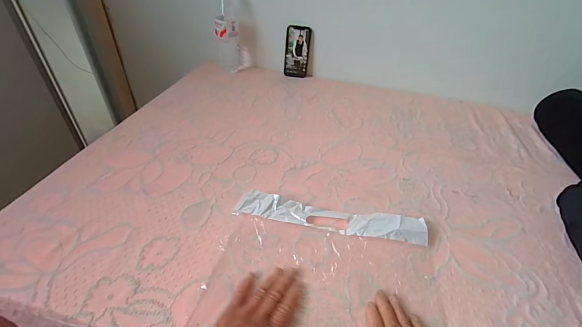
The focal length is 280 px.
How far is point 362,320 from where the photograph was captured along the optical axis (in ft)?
1.134

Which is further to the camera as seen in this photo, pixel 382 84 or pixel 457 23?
pixel 382 84

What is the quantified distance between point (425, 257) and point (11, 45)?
123.0 centimetres

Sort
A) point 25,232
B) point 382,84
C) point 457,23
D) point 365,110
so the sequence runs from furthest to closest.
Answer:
1. point 382,84
2. point 457,23
3. point 365,110
4. point 25,232

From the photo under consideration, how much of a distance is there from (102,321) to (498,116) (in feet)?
3.174

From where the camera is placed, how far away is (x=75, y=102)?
136.3 cm

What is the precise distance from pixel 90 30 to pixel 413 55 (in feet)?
3.867

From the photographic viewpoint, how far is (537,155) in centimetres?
64.2

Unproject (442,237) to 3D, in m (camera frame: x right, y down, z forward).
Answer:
(0.244, 0.119, 0.452)

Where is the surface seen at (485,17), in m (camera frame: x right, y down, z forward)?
(0.581, -0.436, 0.838)

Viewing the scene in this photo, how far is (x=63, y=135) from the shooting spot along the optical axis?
41.66 inches

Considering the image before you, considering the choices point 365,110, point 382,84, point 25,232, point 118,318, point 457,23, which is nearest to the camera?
point 118,318

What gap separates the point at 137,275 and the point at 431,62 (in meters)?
1.034

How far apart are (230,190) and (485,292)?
411 mm

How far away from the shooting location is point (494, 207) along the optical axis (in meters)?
0.509

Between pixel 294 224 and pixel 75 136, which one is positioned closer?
pixel 294 224

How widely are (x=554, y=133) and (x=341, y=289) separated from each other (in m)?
0.665

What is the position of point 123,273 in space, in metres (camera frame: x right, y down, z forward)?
(-0.221, 0.146, 0.370)

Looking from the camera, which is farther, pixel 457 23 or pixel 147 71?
pixel 147 71

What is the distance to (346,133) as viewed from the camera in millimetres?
666

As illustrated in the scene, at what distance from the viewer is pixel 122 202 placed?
46.1cm

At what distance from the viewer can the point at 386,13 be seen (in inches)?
37.50

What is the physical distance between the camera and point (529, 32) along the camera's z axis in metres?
0.776
